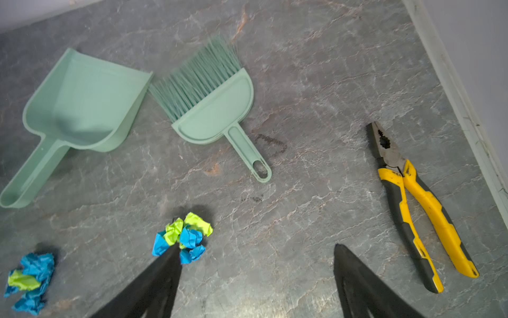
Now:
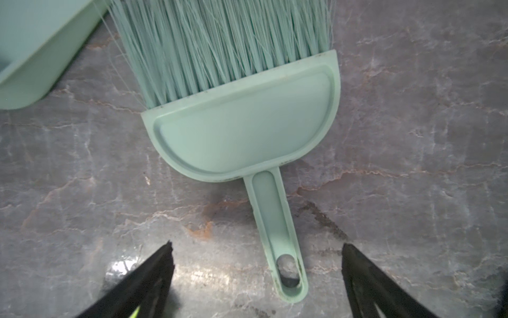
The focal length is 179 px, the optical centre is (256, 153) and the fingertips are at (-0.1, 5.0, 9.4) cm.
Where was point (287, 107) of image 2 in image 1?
[233, 97]
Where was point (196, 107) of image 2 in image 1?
[194, 113]
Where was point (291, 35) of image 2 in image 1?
[224, 69]
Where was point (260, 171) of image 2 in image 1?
[230, 128]
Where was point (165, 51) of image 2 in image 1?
[175, 97]
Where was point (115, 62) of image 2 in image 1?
[153, 112]
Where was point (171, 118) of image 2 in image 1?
[184, 122]
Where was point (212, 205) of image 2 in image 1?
[214, 155]
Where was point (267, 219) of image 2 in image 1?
[241, 148]
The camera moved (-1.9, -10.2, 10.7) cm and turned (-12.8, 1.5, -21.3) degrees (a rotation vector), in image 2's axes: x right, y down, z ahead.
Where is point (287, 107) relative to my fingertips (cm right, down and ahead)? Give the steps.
Same point in image 1: (233, 97)
Lens distortion: small, but non-square pixels can throw off triangulation
Depth by eye ≈ 11.2 cm
Right of the camera ≈ 1.9 cm
Down from the camera ≈ -2.7 cm
From the fingertips = (right, down, depth) - fingertips = (1.9, -2.7, 11.2) - (-0.1, 5.0, 9.4) = (2.0, -7.7, 1.8) cm
Is that point where the fingertips would close? no
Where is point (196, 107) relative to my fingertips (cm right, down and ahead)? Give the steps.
Same point in image 1: (194, 113)
Lens distortion: small
Corrected for the turn = (194, 113) rotated by (12.8, -1.5, 21.3) degrees = (211, 45)
Parallax in y = 45 - 107 = -62 px
Pixels from centre = 45 - 153 = -108 px
Depth = (focal length * move down - pixels from centre * move ahead) / parallax = (179 * (-10.2) - (-108) * 10.7) / (-62) = (-1825.8 - (-1155.6)) / (-62) = -670.2 / (-62) = 10.8 cm
Right of the camera ≈ -3.6 cm
Down from the camera ≈ -2.6 cm
From the fingertips = (right, down, depth) - fingertips = (-3.6, -2.6, 10.8) - (-0.1, 5.0, 9.4) = (-3.5, -7.6, 1.4) cm
Is that point where the fingertips would close? no
